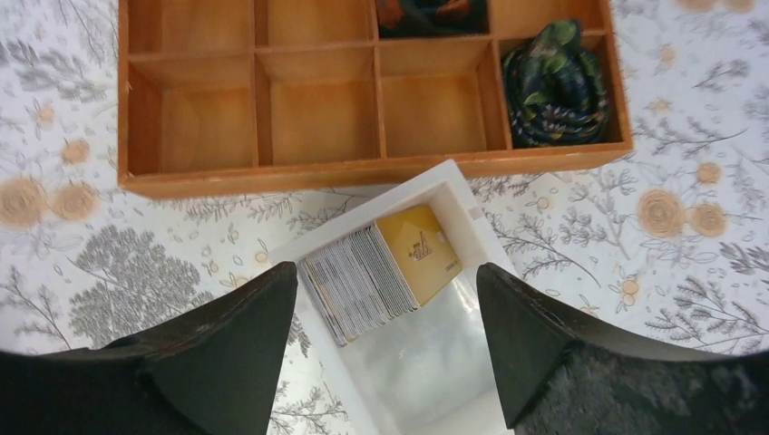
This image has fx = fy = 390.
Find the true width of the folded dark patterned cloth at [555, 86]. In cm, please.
around 6.1 centimetres
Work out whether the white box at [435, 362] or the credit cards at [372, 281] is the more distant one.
the white box
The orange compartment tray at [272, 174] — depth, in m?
around 0.253 metres
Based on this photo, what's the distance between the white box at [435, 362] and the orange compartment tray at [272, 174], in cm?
around 17.6 centimetres
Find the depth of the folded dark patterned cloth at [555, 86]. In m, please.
around 0.261 metres
